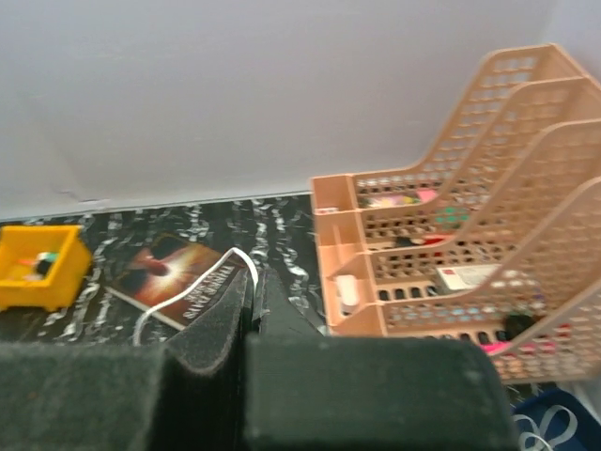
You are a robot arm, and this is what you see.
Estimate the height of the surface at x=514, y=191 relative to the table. It's 183 mm up.
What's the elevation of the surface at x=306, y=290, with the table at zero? Its height is 0 mm.
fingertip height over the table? The drop is 422 mm.
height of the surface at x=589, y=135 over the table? It's 258 mm up.
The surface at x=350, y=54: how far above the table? Its height is 244 mm.
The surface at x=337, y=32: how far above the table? It's 277 mm up.
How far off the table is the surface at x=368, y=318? It's 59 mm up.
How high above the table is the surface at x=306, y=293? Its height is 0 mm.
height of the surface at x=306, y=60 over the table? It's 241 mm up.
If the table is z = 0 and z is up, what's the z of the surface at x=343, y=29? Its height is 281 mm.
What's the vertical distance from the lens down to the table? It's 546 mm up.
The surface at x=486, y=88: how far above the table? It's 224 mm up.
